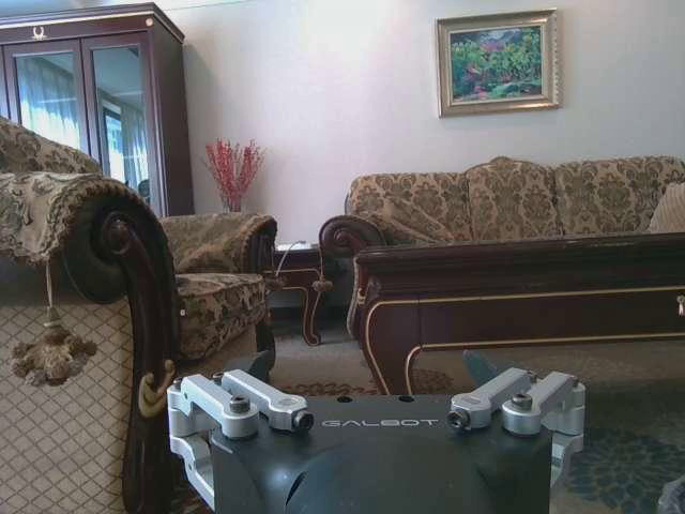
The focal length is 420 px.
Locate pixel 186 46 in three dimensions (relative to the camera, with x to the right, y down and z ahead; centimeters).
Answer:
(-112.8, -154.9, 299.4)

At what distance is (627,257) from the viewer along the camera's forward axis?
31.34 inches

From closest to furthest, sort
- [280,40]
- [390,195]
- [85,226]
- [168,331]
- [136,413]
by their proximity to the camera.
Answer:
[85,226] < [136,413] < [168,331] < [390,195] < [280,40]

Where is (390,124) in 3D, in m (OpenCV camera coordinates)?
(0.316, -0.958, 2.918)

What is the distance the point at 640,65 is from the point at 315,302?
2.658 meters

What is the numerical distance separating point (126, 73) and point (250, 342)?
218.4 centimetres

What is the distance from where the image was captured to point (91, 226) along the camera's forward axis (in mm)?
651

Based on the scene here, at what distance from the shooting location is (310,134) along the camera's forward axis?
2962mm

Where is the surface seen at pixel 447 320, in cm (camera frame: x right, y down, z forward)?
(20.6, 11.5, 84.1)

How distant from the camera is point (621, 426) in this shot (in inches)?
43.43

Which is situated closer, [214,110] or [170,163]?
[170,163]

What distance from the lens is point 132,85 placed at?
2.661m

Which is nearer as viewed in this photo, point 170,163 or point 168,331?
point 168,331

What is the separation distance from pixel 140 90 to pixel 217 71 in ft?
1.913

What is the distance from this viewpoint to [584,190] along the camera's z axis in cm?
252.3

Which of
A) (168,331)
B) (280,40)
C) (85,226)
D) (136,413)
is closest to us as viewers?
(85,226)

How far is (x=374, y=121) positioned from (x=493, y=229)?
3.645 feet

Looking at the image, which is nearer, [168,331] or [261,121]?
[168,331]

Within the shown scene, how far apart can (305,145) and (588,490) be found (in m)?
2.599

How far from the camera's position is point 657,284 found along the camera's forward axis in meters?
0.807

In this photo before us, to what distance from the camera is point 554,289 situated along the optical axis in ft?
2.692

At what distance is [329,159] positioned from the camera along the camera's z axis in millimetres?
2961

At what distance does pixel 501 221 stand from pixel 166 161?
2121 mm
